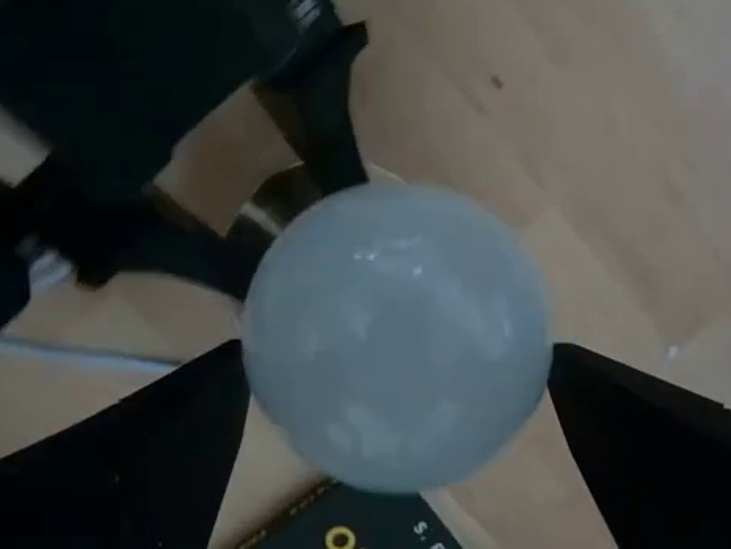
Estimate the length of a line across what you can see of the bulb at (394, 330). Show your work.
Physical span ≈ 6.0 cm
Endpoints: (302, 215), (493, 454)
Apparent span = √((493 − 302)² + (454 − 215)²) = 306 px
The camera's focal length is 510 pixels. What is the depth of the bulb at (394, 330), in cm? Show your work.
Depth = focal length × physical span / apparent span = 510 × 6.0 / 306 = 10.0 cm
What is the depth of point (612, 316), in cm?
24.0
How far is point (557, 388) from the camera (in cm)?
10.2
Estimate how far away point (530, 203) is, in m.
0.23
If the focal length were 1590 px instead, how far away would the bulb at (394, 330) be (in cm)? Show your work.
Depth = focal length × physical span / apparent span = 1590 × 6.0 / 306 = 31.2 cm
